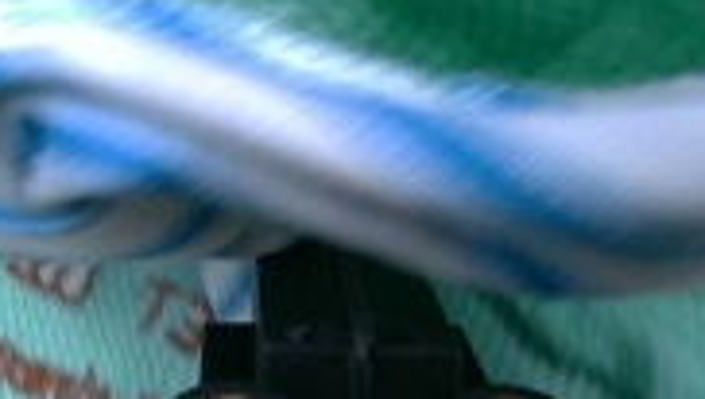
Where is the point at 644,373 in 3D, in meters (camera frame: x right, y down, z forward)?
(0.032, 0.019, 0.098)

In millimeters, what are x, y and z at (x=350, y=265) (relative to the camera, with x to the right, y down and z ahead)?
(0, 7, 87)

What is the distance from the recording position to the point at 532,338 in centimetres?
10.3

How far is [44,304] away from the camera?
0.103 metres

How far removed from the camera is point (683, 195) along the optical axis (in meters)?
0.058

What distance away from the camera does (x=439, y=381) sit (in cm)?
7.2

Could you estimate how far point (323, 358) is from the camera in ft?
0.234

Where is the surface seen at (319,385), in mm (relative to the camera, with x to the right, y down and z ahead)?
(-3, 16, 72)

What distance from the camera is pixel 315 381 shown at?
72mm

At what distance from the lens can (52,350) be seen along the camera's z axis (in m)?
0.099

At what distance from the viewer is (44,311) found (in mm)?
102

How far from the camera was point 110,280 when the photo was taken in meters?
0.105

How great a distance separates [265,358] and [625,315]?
0.048 meters
